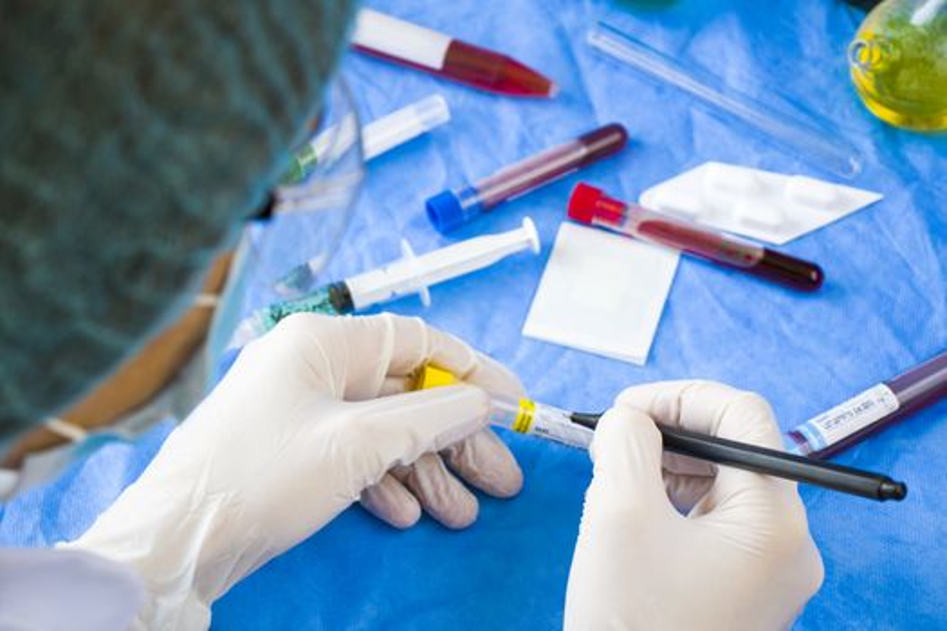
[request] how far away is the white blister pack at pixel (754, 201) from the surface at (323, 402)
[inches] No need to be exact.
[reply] Just about 9 in.
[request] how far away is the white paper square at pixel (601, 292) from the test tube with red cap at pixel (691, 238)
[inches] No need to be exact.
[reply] Just about 2 in.
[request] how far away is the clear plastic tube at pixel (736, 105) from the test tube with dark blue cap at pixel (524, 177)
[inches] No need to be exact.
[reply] Just about 4 in.
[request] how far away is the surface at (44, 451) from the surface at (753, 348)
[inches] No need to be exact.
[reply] Just about 12 in.
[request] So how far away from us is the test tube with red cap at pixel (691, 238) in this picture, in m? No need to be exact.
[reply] Depth: 0.69 m.
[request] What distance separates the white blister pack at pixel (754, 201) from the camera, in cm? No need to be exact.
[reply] That's 71 cm.
